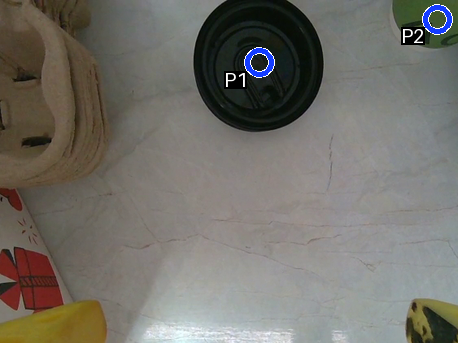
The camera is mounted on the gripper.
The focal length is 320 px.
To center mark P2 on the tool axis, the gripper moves 11.8 cm to the right and 8.5 cm up.
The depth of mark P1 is 23.4 cm.
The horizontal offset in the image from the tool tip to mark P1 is 0.5 cm to the right.
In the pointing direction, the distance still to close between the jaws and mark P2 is 16.6 cm.
